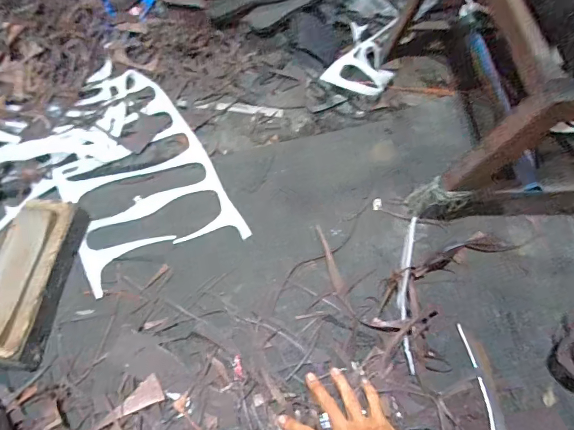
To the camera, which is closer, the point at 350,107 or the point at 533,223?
the point at 533,223

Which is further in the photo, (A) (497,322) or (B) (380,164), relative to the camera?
(B) (380,164)

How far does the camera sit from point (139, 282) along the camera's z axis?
0.61 m

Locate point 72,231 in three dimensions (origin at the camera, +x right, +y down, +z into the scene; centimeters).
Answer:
(-34.5, 2.6, 63.6)

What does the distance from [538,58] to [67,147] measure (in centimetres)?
75.0

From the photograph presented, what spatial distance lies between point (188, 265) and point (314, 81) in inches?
18.87

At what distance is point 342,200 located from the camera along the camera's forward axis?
2.297 feet

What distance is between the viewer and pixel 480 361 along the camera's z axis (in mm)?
568

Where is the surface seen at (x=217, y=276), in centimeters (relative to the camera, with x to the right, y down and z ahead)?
(-10.9, 9.7, 62.0)

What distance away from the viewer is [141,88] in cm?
79.9

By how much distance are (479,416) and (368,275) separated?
0.780 feet

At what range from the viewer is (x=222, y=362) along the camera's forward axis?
1.832 ft

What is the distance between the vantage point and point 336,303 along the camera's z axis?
601 mm

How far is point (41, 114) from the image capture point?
29.35 inches

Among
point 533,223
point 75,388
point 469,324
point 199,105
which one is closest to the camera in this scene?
point 75,388

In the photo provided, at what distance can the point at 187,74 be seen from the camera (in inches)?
32.64

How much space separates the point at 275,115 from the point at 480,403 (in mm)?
603

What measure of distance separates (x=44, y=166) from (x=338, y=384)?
24.24 inches

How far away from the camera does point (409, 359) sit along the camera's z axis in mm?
555

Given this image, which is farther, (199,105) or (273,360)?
(199,105)

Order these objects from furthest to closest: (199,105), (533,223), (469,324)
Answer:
(199,105), (533,223), (469,324)

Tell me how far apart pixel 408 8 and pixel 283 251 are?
1.853 ft

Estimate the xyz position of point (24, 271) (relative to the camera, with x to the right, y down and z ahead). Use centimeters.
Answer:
(-37.1, 8.1, 56.0)
